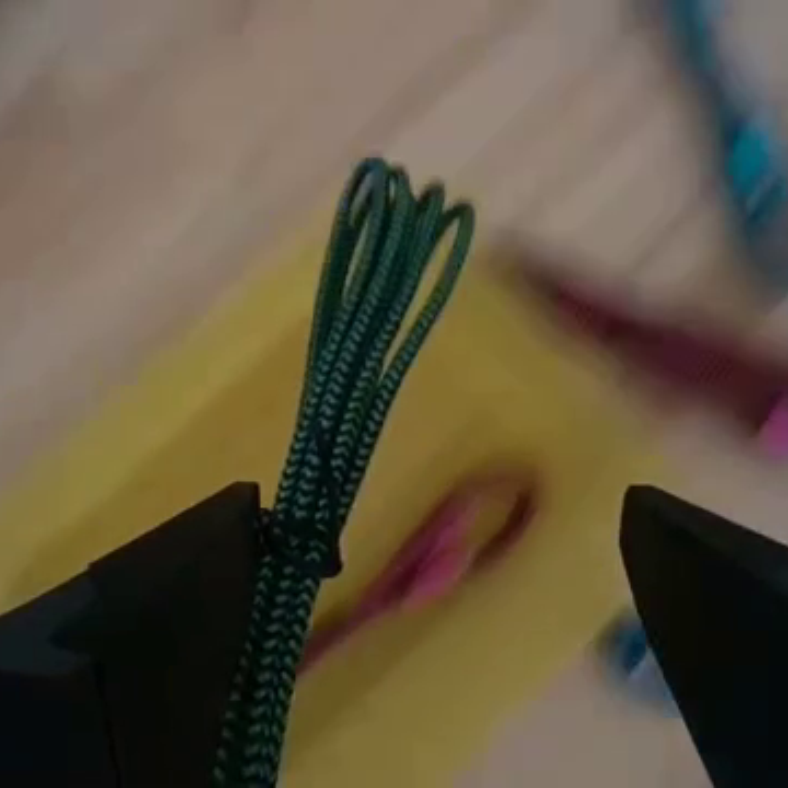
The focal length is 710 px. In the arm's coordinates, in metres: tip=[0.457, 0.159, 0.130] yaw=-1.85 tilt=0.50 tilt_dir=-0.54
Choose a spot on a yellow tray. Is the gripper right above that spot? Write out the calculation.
Yellow tray: pixel (406, 699)
Going straight down, the gripper lands at: (364, 508)
Gap right in the image ≈ 0.015 m
Gap up in the image ≈ -0.064 m
Image right, in the arm's axes = (cos(yaw), sin(yaw)) = (cos(-1.85), sin(-1.85)) = (-0.276, -0.961)
Image up, in the arm's axes = (-sin(yaw), cos(yaw)) = (0.961, -0.276)
Move = gap right · image right + gap up · image up = 0.015 · (-0.276, -0.961) + (-0.064) · (0.961, -0.276) = (-0.066, 0.003) m
Target = tip + move = (0.457, 0.159) + (-0.066, 0.003) = (0.391, 0.162) m
Length of the move = √((-0.066)² + 0.003²) = 0.066 m
Lined up (within 0.02 m)? 0.066 ≥ 0.02, so no
